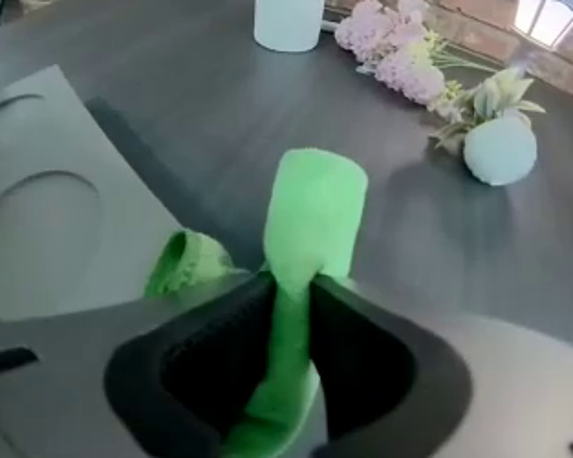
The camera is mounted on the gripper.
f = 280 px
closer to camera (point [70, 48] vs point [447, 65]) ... Point [70, 48].
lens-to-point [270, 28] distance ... 11.1 inches.
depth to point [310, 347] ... 4.8 inches.
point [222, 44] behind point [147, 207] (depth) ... 7.1 inches.
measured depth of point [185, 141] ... 8.3 inches.
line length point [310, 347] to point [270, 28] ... 13.3 inches.
